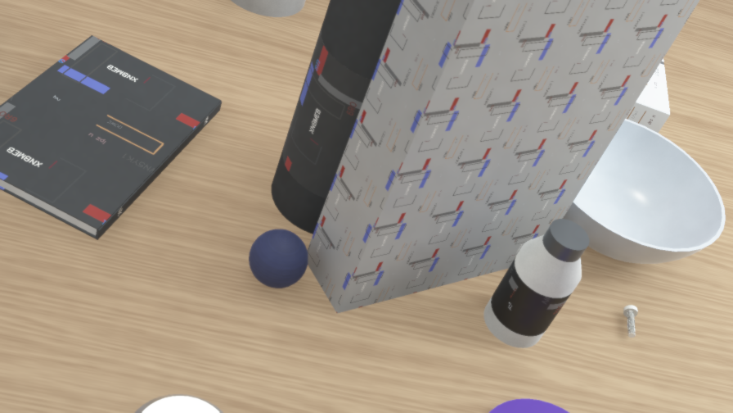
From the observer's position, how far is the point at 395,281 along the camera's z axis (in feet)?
2.29

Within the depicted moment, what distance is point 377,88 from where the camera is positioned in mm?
599

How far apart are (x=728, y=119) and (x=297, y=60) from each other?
0.50 m

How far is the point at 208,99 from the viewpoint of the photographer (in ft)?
2.63

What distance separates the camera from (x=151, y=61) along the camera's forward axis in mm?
832

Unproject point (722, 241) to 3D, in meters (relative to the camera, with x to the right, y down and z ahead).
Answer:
(0.337, 0.033, 0.896)

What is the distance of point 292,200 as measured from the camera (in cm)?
73.0

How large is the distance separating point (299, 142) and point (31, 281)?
0.21m

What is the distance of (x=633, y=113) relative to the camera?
915 millimetres

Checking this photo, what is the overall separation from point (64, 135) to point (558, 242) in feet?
1.24

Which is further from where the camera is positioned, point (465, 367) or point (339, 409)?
point (465, 367)

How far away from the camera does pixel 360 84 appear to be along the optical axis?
2.108 feet

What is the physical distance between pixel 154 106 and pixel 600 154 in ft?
1.17

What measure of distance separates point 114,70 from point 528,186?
14.04 inches

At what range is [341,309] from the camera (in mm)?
689

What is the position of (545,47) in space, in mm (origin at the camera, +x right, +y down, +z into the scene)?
(108, -96, 574)

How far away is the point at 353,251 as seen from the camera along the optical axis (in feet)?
2.16

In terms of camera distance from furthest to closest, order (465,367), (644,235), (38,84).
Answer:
(644,235)
(38,84)
(465,367)

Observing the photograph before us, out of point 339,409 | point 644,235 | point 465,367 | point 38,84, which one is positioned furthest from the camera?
point 644,235

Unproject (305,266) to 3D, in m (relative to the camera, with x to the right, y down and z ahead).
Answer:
(-0.044, 0.043, 0.677)

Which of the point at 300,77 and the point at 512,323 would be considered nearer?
the point at 512,323

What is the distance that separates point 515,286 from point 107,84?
0.37m

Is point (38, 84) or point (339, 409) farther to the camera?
point (38, 84)
